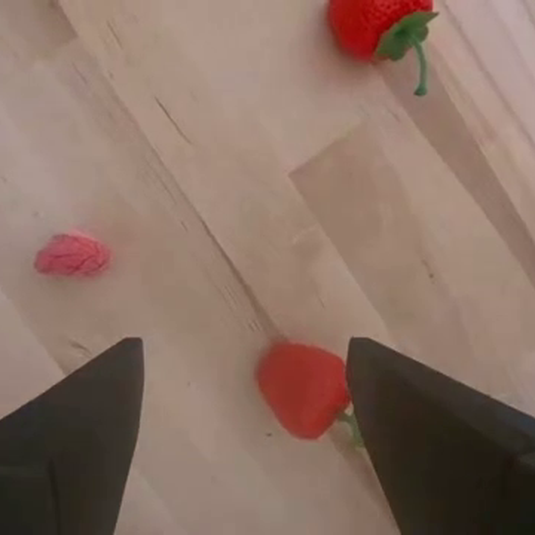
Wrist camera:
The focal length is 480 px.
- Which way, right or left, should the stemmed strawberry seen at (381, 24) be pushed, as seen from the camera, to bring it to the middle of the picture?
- Left
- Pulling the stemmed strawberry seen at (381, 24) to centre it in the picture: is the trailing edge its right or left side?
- Right
